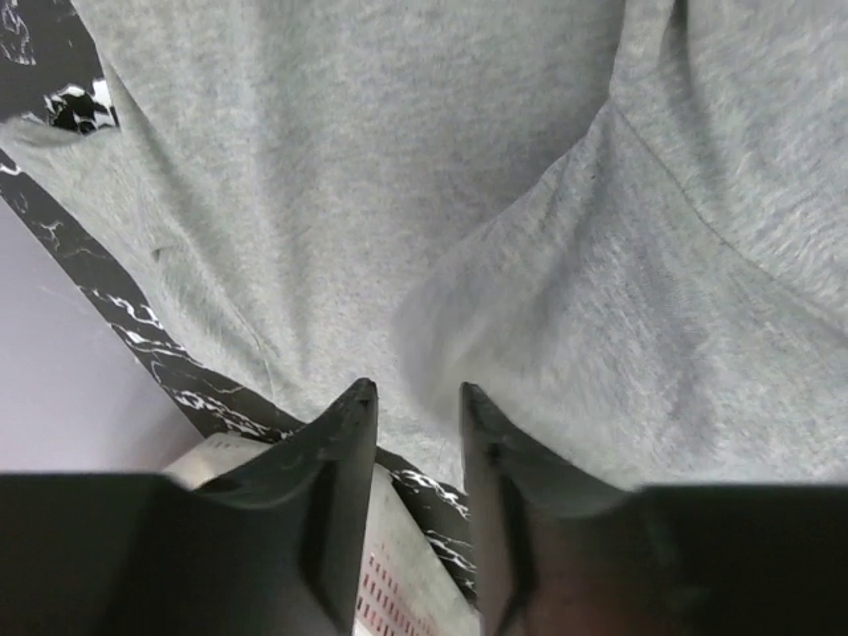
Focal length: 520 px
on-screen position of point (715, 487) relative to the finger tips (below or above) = below
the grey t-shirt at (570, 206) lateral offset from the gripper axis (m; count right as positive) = 0.047
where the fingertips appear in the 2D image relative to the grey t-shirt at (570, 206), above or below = below
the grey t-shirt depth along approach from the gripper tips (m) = 0.051
